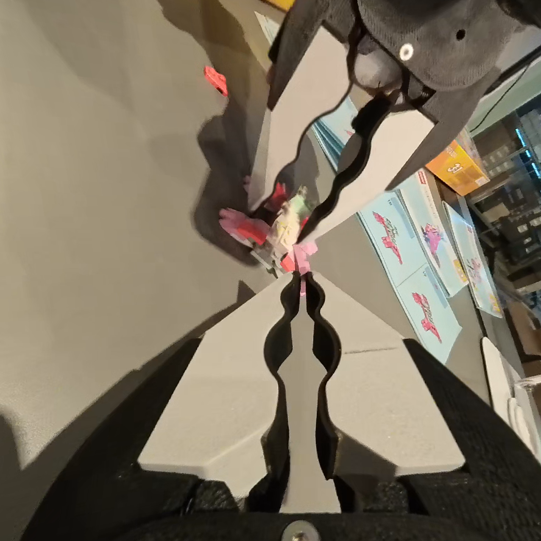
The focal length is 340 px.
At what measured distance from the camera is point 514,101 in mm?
3064

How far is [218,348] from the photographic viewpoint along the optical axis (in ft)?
0.30

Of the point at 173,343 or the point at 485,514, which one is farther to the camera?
the point at 173,343

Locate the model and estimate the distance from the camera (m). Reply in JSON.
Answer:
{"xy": [280, 224], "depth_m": 0.210}

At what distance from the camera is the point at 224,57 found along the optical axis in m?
0.28

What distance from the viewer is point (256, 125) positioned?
27.6cm

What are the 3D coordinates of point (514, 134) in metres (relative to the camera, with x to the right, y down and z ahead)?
(2.391, -1.310, 3.265)

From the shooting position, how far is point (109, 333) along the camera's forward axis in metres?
0.14

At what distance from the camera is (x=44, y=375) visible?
4.74 inches

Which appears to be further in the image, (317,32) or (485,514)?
(317,32)

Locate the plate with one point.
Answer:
(302, 286)

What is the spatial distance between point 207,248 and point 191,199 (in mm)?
30

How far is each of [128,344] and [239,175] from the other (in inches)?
5.36

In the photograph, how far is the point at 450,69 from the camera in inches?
6.16

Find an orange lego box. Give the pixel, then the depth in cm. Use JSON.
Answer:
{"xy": [454, 167], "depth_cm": 59.9}

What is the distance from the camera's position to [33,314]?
0.13m

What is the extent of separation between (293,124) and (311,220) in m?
0.06

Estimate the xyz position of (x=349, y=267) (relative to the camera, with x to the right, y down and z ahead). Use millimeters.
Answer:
(67, -1, 282)

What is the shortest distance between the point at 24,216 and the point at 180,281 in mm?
62
